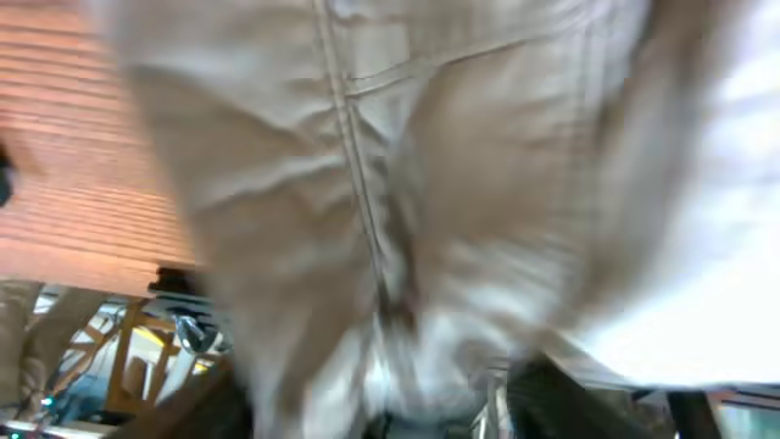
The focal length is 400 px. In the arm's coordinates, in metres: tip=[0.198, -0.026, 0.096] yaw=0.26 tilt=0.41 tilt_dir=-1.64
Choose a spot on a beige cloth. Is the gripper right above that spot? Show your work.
Beige cloth: at (472, 170)
Going straight down, the gripper lands at: (427, 114)
Gap right in the picture ≈ 0.021 m
Gap up in the picture ≈ -0.024 m
Picture right, in the arm's axes = (cos(yaw), sin(yaw)) = (cos(0.26), sin(0.26)) = (0.966, 0.257)
Picture up, in the arm's axes = (-sin(yaw), cos(yaw)) = (-0.257, 0.966)
Move = gap right × picture right + gap up × picture up = 0.021 × (0.966, 0.257) + (-0.024) × (-0.257, 0.966) = (0.026, -0.018) m
Goal = tip + move = (0.198, -0.026) + (0.026, -0.018) = (0.224, -0.044) m
Length of the move = √(0.026² + (-0.018)²) = 0.032 m
Lined up (within 0.02 m)? 0.032 ≥ 0.02, so no
